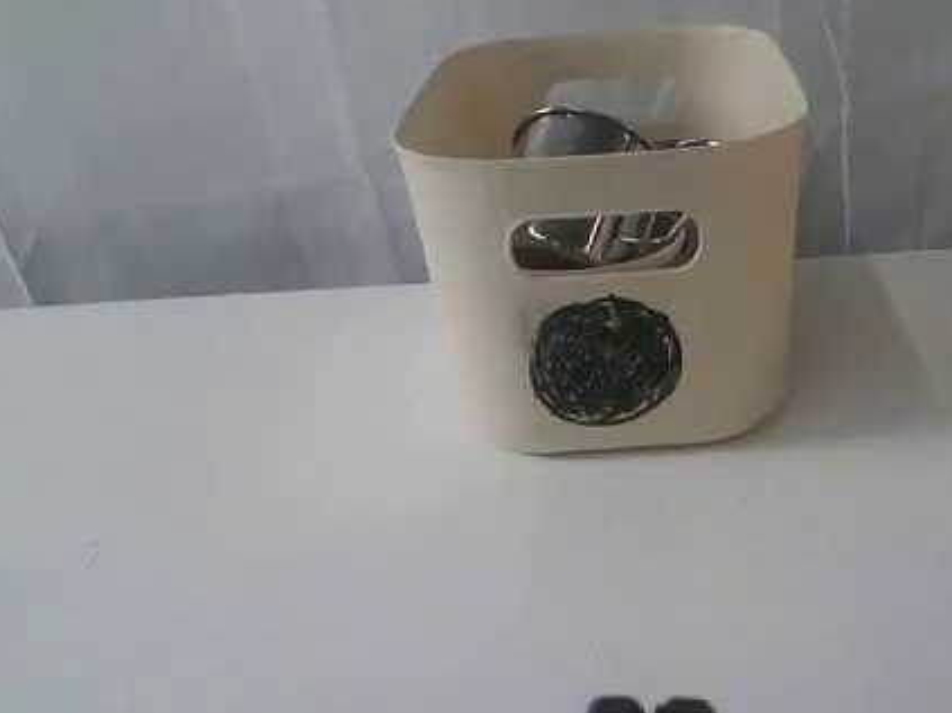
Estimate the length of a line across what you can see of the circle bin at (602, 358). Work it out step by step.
True size ≈ 15.4 cm
Opposite edges: (427, 253), (793, 227)
Apparent size = √((793 - 427)² + (253 - 227)²) = 367 px
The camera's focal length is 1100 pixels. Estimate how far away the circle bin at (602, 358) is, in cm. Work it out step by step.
Depth = focal length · true size / apparent size = 1100 · 15.4 / 367 = 46.2 cm
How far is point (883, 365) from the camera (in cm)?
59.5
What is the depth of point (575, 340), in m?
0.476
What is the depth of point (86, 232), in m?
0.753
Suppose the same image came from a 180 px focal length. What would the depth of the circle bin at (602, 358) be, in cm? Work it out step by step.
Depth = focal length · true size / apparent size = 180 · 15.4 / 367 = 7.6 cm
